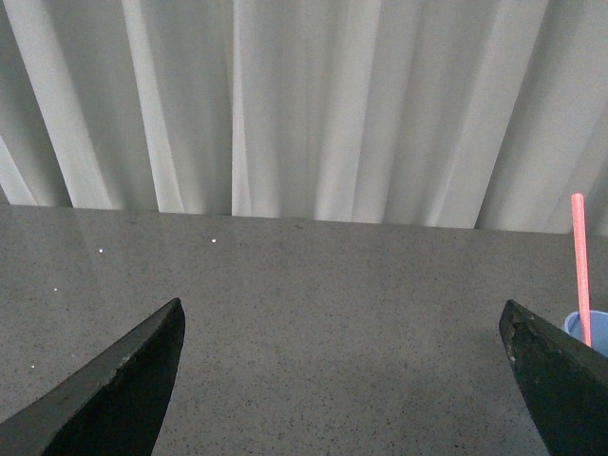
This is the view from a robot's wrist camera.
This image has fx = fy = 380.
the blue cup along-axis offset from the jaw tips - 19cm
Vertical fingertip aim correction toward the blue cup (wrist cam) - down
